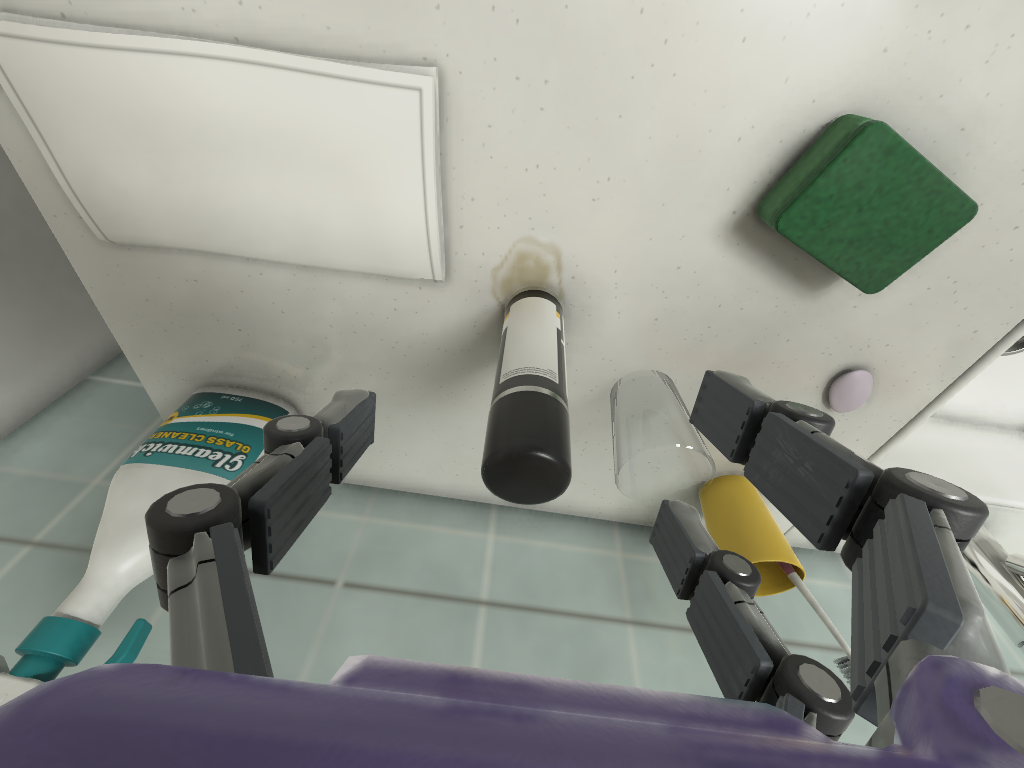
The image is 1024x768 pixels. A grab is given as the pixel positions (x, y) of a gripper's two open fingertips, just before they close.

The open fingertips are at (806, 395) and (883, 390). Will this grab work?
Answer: Yes

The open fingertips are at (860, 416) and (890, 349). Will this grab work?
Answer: No

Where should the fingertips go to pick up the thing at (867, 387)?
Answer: [[813, 393], [881, 384]]

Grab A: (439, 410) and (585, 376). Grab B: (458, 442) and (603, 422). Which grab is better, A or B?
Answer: B

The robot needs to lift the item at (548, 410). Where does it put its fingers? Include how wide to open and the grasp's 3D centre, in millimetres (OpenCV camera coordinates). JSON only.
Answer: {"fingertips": [[468, 430], [587, 437]], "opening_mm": 66, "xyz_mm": [8, 27, 224]}

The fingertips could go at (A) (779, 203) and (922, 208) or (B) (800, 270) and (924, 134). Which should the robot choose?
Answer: B

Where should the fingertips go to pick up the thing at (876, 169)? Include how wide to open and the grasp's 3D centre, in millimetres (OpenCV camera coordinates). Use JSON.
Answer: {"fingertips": [[789, 263], [925, 135]], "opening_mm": 87, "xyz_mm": [213, -112, 256]}

